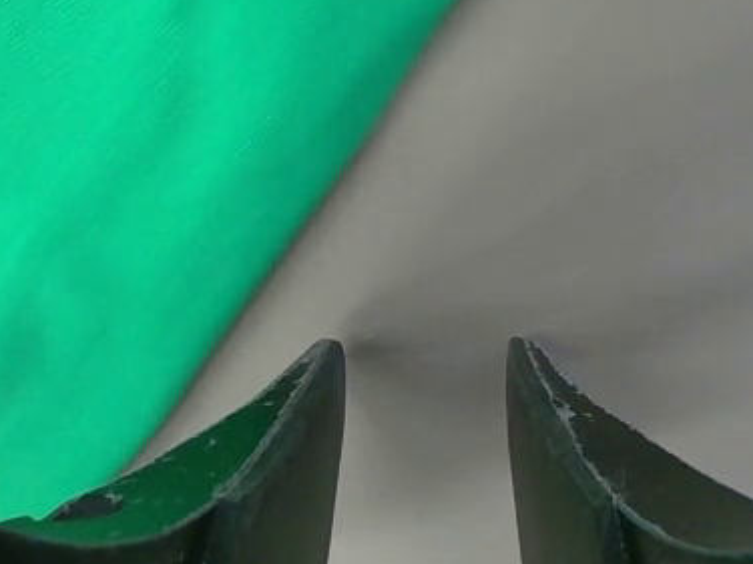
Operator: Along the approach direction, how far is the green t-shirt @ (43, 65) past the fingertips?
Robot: 2.8 centimetres.
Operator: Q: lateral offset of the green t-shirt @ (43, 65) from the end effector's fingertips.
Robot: Left: 6.4 centimetres.
